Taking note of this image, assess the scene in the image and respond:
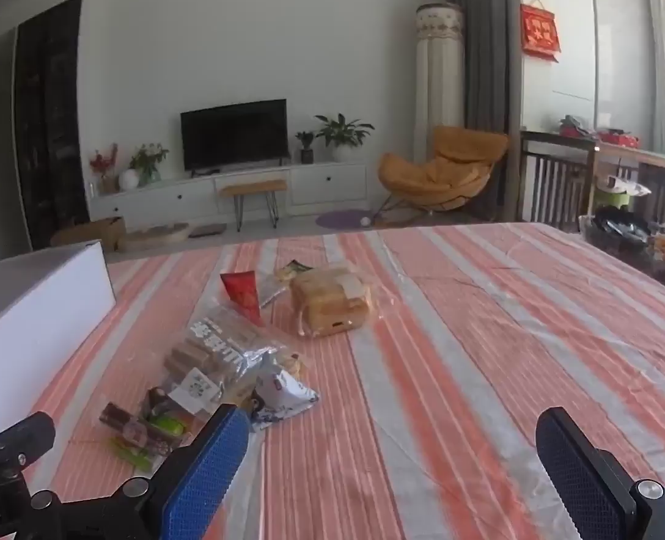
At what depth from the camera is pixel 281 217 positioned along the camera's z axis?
289.8 cm

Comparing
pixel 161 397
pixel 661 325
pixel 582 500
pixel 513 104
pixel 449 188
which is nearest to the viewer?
pixel 582 500

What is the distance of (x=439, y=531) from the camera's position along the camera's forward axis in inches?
6.85

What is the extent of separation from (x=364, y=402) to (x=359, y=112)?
9.590 feet

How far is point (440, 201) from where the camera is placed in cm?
198.0

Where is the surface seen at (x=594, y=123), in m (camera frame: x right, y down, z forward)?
(1.948, -1.197, 2.234)

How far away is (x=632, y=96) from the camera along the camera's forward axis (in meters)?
2.148

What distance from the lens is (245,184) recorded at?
2791 millimetres

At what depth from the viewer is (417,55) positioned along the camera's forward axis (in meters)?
2.729

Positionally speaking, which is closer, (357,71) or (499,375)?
(499,375)

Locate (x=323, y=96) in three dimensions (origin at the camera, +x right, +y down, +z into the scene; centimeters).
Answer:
(-11.2, -138.7, 279.4)

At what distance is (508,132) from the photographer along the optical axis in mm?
2300

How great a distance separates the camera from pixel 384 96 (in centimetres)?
283.3

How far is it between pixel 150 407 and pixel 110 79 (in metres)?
3.357

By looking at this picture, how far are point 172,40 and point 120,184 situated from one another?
1.259 m

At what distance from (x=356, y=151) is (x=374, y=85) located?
0.575m

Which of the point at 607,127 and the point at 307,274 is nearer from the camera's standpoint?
the point at 307,274

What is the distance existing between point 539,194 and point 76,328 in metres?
2.440

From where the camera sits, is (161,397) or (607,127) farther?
(607,127)

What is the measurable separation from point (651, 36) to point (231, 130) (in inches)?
145.55

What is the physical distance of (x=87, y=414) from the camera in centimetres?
28.4

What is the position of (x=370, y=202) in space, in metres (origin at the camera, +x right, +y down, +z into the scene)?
(0.295, -0.539, 2.965)

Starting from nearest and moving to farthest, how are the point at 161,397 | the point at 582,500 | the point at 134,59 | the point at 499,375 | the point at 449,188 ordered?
the point at 582,500 → the point at 161,397 → the point at 499,375 → the point at 449,188 → the point at 134,59
